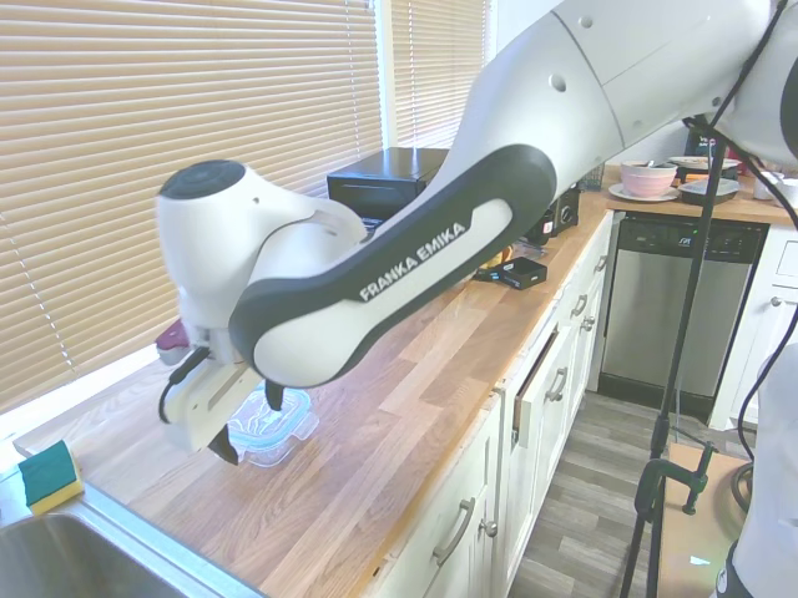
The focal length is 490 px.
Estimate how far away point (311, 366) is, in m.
0.36
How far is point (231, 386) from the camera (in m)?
0.51
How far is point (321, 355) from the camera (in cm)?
35.3
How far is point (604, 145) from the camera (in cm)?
32.5
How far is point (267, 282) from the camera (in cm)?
35.5
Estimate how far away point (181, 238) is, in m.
0.39
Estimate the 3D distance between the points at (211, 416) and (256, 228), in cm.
20.3
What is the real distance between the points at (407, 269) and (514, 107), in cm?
12.3
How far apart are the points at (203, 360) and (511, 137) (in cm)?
34.4
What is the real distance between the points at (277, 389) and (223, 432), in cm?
10.1
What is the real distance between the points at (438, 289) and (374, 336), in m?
0.06
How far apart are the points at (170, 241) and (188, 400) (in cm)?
14.8
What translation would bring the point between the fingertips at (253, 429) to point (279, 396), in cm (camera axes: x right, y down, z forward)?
2.9, -3.8, 1.5
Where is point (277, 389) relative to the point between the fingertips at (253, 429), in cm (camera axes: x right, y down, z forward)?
3.0, -5.0, 0.1
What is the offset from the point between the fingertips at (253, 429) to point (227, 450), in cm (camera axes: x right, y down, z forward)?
-1.3, 0.9, -5.7
